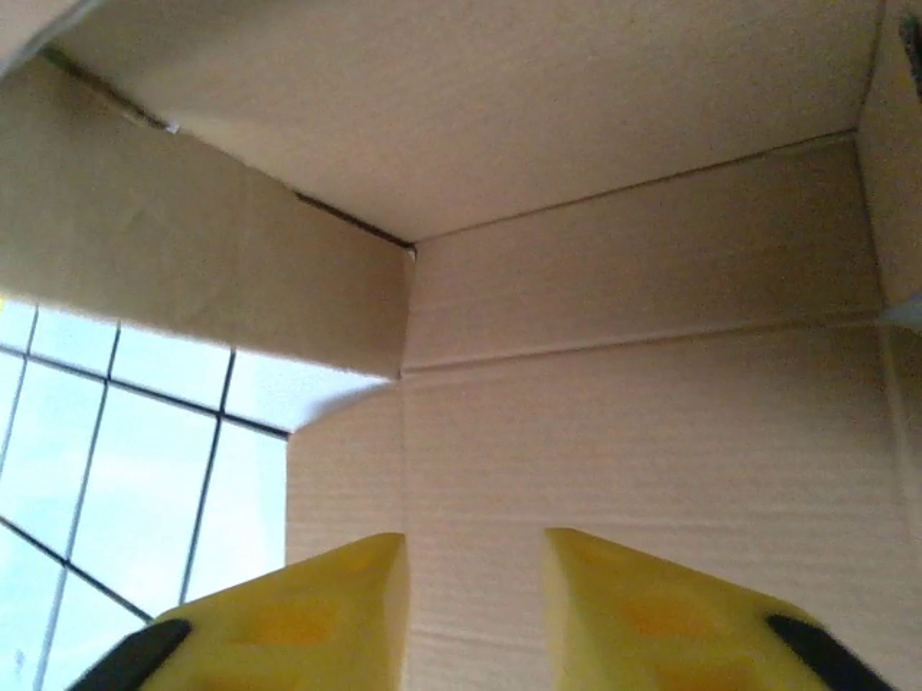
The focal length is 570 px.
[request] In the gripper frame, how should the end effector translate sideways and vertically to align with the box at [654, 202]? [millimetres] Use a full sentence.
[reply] The sideways and vertical offset from the gripper's axis to the box at [654, 202] is 56 millimetres right and 36 millimetres up.
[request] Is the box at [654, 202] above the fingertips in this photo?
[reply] Yes.
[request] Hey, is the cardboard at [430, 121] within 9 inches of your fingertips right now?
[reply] yes
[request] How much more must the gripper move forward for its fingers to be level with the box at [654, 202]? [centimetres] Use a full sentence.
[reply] Along the tool axis, the box at [654, 202] sits beyond the tool tip by 10.6 centimetres.
